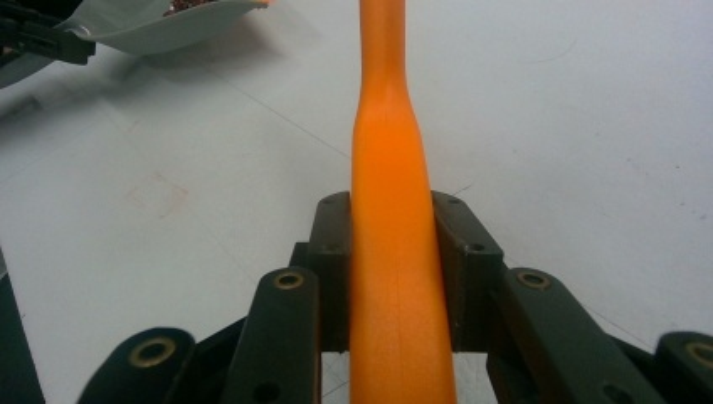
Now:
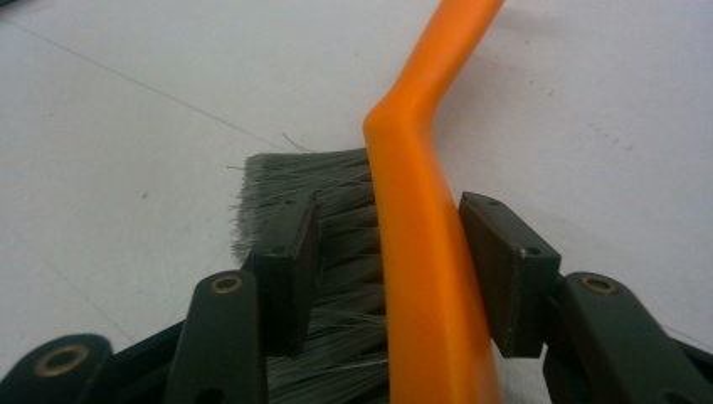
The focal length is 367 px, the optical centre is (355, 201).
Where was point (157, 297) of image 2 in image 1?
hidden
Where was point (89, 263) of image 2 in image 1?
hidden
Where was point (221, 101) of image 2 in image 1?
hidden
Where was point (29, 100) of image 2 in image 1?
[231, 139]
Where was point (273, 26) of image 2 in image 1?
[438, 113]
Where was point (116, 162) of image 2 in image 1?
[303, 203]
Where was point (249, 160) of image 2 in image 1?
hidden
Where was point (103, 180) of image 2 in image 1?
[291, 216]
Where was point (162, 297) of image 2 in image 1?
hidden
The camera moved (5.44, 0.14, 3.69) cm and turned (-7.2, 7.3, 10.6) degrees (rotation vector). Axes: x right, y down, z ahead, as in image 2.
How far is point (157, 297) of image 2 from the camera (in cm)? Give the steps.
Same point in image 1: hidden, so can't triangulate
Estimated depth ≈ 13.9 cm
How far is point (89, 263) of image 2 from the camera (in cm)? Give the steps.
Same point in image 1: hidden, so can't triangulate
Estimated depth ≈ 15.1 cm
